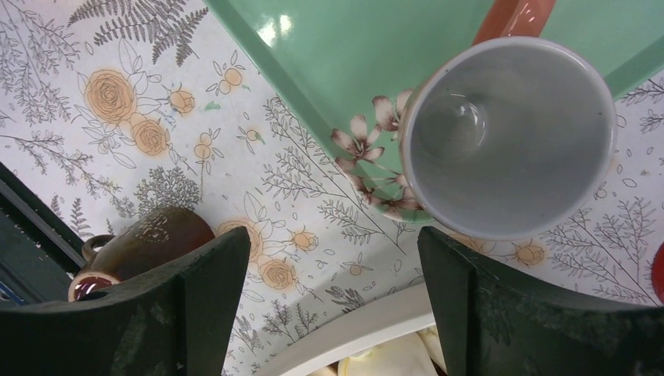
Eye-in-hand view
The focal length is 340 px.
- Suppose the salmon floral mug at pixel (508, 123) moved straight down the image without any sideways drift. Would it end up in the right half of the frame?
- Yes
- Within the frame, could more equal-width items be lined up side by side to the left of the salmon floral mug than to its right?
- Yes
